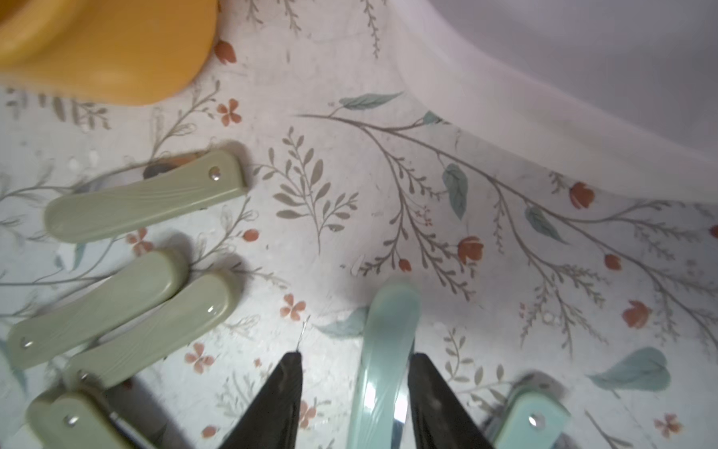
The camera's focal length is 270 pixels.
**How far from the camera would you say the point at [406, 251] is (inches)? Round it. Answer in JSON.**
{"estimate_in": 5}

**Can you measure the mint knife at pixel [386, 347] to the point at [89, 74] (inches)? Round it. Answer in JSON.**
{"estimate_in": 6}

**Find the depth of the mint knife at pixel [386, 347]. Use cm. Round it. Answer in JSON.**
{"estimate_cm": 13}

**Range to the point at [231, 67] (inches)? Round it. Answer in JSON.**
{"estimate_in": 5}

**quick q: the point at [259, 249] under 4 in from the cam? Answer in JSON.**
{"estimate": false}

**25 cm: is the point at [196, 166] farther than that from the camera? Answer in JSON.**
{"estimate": false}

